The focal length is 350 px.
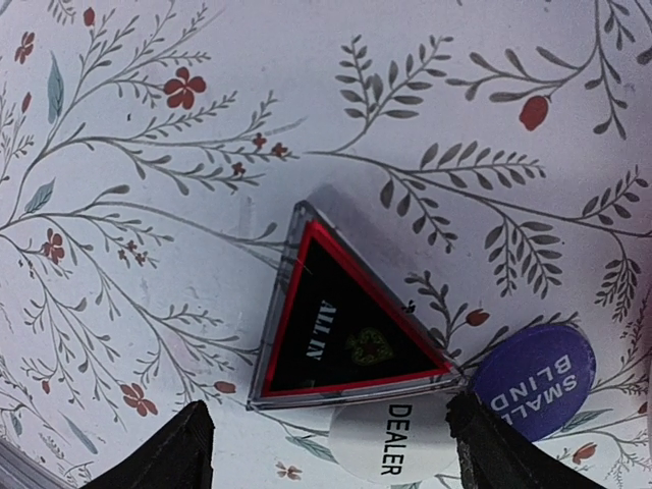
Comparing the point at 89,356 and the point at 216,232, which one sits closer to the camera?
the point at 216,232

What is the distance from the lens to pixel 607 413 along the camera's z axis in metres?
0.091

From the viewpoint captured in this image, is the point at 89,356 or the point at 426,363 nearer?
the point at 426,363

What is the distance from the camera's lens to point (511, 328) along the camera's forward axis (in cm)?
9.2

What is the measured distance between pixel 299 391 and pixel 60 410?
5.96 inches

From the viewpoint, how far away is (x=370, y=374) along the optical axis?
9.7 centimetres

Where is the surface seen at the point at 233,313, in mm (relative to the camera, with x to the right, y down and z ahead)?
(-29, 22, 104)

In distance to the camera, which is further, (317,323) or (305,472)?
(305,472)

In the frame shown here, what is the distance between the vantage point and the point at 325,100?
0.088 m

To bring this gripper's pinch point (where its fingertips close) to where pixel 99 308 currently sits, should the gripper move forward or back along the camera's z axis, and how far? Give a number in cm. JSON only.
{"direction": "forward", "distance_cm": 2.2}

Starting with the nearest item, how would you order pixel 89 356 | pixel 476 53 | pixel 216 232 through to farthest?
pixel 476 53 < pixel 216 232 < pixel 89 356

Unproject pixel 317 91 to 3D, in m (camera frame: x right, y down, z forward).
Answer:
(-0.003, -0.041, 0.087)

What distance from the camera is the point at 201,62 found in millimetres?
90

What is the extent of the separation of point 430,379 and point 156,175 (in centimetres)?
10.5

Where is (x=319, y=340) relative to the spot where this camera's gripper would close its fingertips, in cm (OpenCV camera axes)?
(-0.4, -2.4, 0.3)

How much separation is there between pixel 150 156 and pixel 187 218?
24 mm

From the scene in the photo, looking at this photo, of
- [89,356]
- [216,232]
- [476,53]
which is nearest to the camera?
[476,53]

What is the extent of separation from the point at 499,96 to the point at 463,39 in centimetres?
1.8

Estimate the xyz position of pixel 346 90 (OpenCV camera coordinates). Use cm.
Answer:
(0.5, -4.0, 8.6)

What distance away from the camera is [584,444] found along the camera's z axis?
9.5cm

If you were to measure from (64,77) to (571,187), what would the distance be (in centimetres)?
18.0

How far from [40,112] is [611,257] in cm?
21.6

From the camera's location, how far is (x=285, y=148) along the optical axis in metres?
0.092

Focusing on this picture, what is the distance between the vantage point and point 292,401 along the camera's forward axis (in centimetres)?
10.6

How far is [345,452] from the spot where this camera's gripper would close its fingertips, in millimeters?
27

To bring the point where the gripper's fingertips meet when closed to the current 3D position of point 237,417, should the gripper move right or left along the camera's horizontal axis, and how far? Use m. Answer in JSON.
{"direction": "left", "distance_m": 0.034}

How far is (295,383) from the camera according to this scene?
10.2cm
